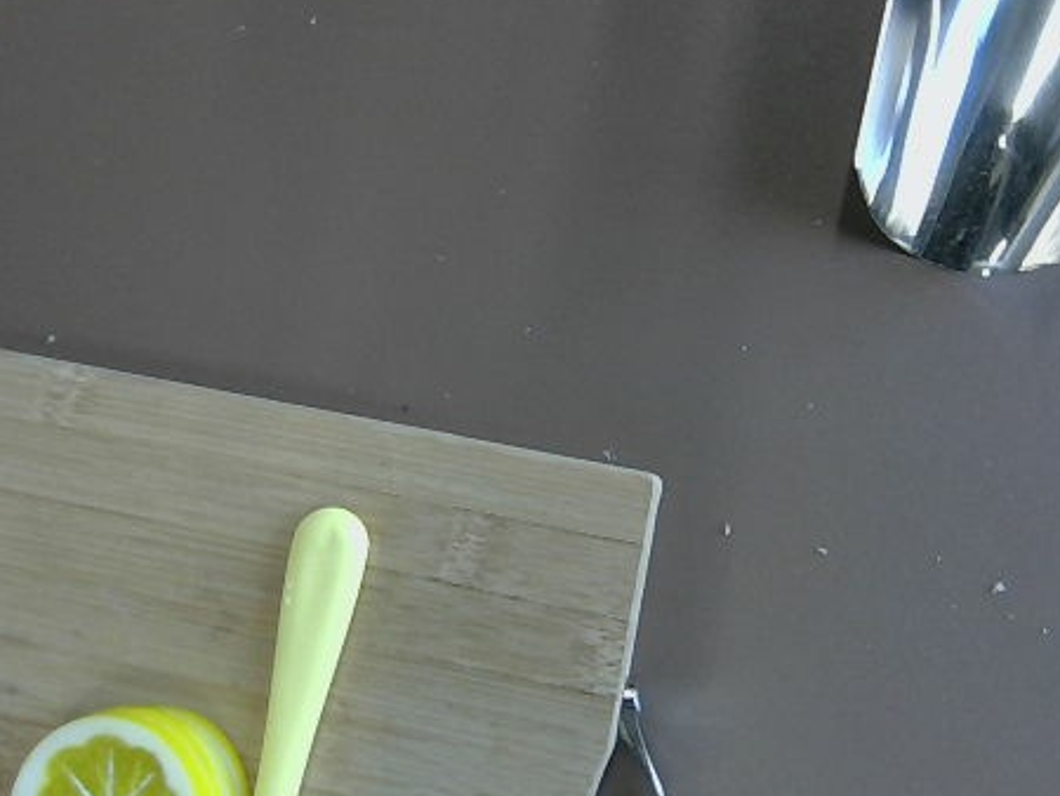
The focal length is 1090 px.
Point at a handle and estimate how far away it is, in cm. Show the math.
Pixel: (330, 545)
Opposite edges: (273, 659), (332, 673)
Apparent span = √((332 - 273)² + (673 - 659)²) = 61 px
Actual span ≈ 1.8 cm
Depth = focal length × actual span / apparent span = 1090 × 1.8 / 61 = 32.2 cm
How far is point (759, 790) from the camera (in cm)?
32.6
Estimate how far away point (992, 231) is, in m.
0.317
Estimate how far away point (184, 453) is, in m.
0.333
